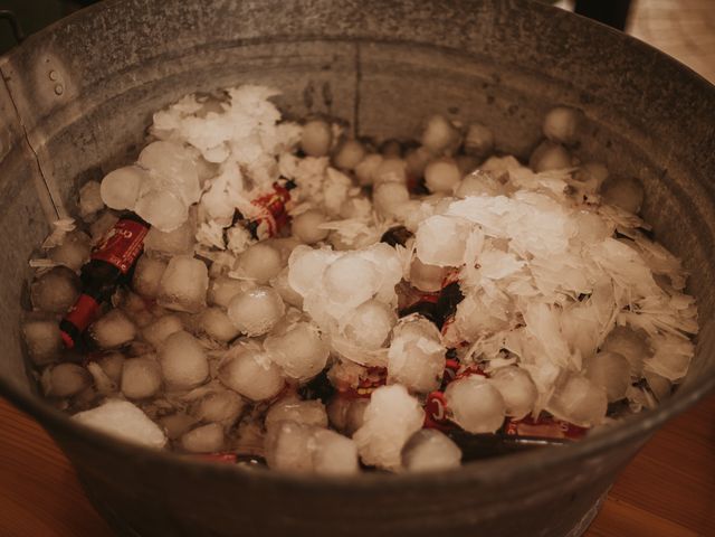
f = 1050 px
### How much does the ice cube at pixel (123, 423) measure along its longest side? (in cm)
8.0 centimetres

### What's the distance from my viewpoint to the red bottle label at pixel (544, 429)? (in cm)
92.6 centimetres

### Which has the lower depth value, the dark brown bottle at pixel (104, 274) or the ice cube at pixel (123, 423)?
the ice cube

